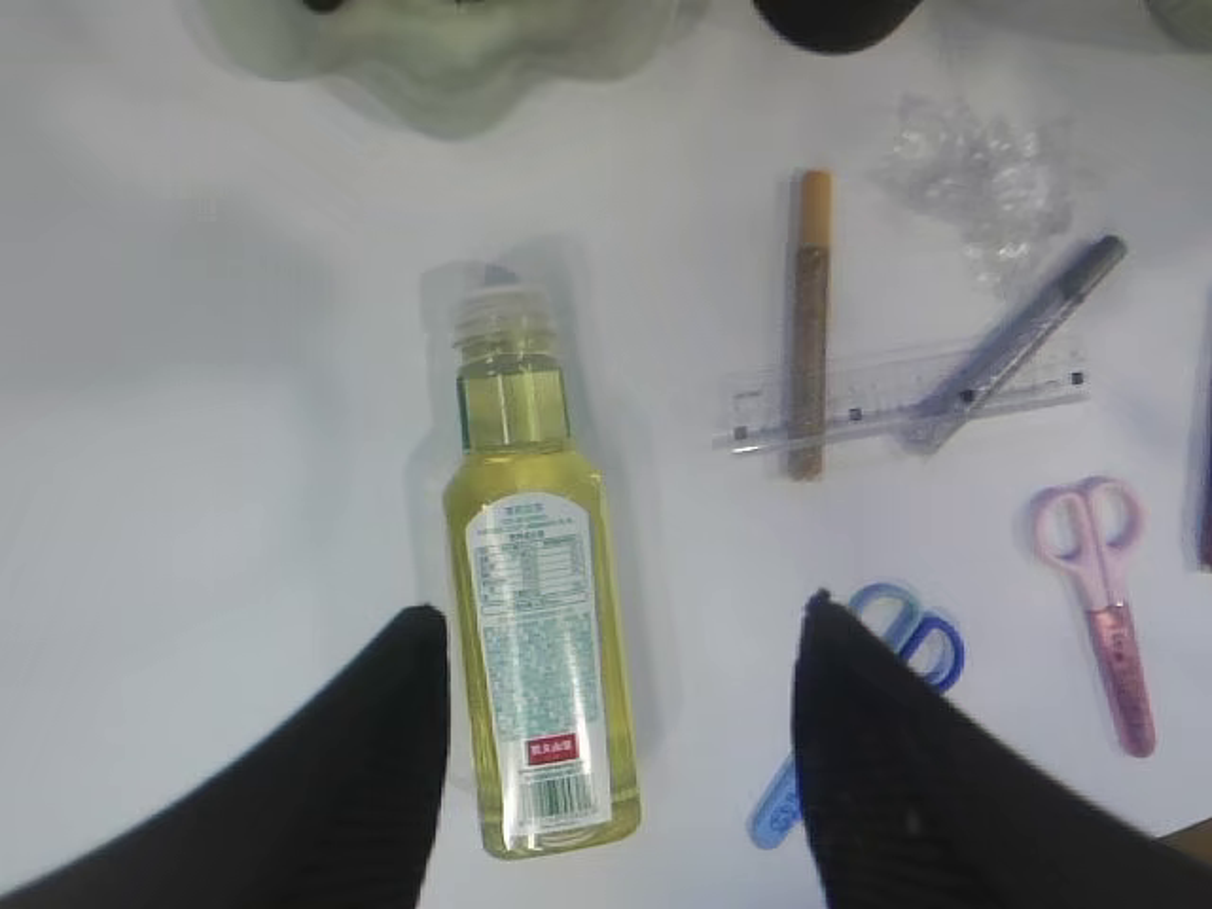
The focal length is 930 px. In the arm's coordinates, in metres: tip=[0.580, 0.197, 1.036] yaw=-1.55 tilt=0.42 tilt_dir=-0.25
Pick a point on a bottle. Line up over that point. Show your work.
Bottle: pixel (540, 608)
Going straight down, the gripper lands at: (545, 534)
Offset right in the picture ≈ -0.002 m
Offset up in the picture ≈ -0.026 m
Picture right, in the arm's axes = (cos(yaw), sin(yaw)) = (cos(-1.55), sin(-1.55)) = (0.021, -1.000)
Picture up, in the arm's axes = (-sin(yaw), cos(yaw)) = (1.000, 0.021)
Move = offset right × picture right + offset up × picture up = -0.002 × (0.021, -1.000) + (-0.026) × (1.000, 0.021) = (-0.026, 0.001) m
Goal = tip + move = (0.580, 0.197) + (-0.026, 0.001) = (0.554, 0.198) m
Distance to move = √((-0.026)² + 0.001²) = 0.026 m
Lined up already (within 0.02 m)? 0.026 ≥ 0.02, so no
